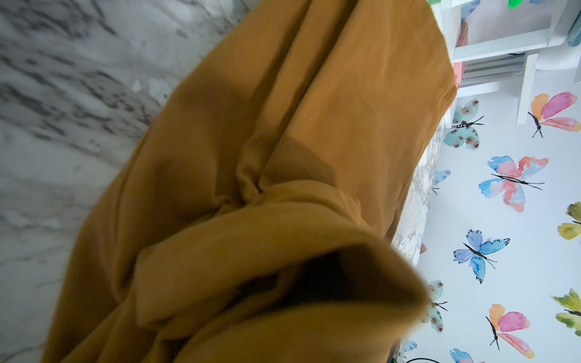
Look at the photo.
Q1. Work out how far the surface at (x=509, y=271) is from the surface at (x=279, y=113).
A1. 33 inches

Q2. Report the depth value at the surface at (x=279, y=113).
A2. 4 inches

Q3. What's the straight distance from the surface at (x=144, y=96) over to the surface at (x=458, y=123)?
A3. 34 inches

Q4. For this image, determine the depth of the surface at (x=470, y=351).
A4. 24 inches

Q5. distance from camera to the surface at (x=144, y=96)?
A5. 3 inches

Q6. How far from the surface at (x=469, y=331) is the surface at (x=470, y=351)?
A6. 2 inches

